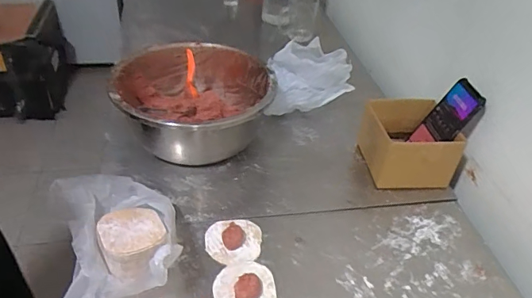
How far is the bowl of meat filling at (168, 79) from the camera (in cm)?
83.4
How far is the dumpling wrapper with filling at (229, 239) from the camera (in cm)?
66.1
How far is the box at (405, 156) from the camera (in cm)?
79.8
